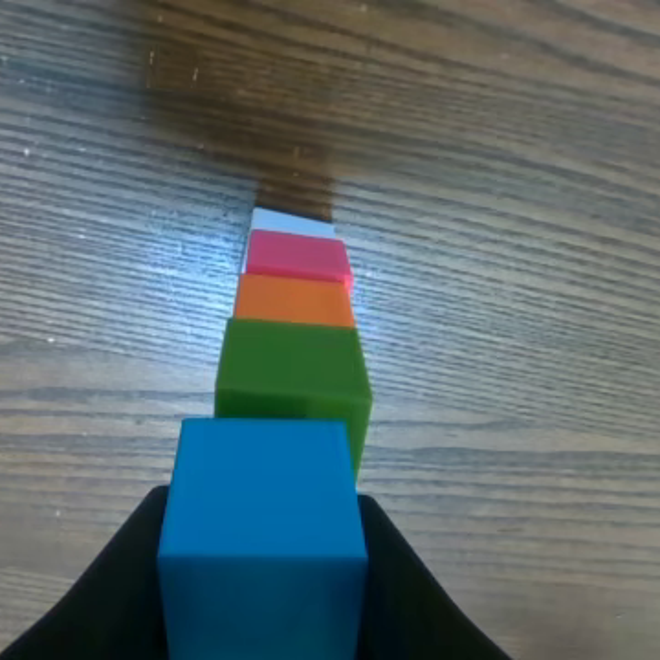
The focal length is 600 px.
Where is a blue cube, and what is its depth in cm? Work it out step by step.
Position in the image: (264, 552)
Edges: (162, 539), (363, 539)
Size in the image = 363 - 162 = 201 px
Physical size: about 2.5 cm
Depth = focal length * physical size / size in the image = 600 * 2.5 / 201 = 7.5 cm
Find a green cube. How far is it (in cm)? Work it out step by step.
Position in the image: (292, 374)
Edges: (217, 378), (370, 404)
Size in the image = sqrt((370 - 217)^2 + (404 - 378)^2) = 155 px
Physical size: about 2.6 cm
Depth = focal length * physical size / size in the image = 600 * 2.6 / 155 = 10.1 cm
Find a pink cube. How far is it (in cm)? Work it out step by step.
Position in the image: (288, 255)
Edges: (250, 248), (349, 267)
Size in the image = sqrt((349 - 250)^2 + (267 - 248)^2) = 101 px
Physical size: about 2.5 cm
Depth = focal length * physical size / size in the image = 600 * 2.5 / 101 = 14.9 cm
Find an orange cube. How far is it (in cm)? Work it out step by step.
Position in the image: (275, 299)
Edges: (238, 295), (349, 306)
Size in the image = sqrt((349 - 238)^2 + (306 - 295)^2) = 112 px
Physical size: about 2.4 cm
Depth = focal length * physical size / size in the image = 600 * 2.4 / 112 = 12.9 cm
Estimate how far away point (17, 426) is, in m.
0.234
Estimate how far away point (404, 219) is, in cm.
19.1
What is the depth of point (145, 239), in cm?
19.7
